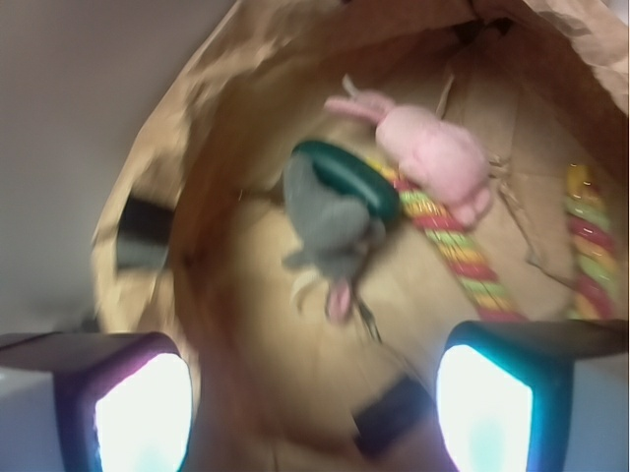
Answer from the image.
> What's the difference between how far pixel (214, 277) is and how far the gray animal near (325, 229) is from the camera, in m?
by 0.055 meters
> Distance from pixel (258, 227) to pixel (244, 298), in m?
They're about 0.043 meters apart.
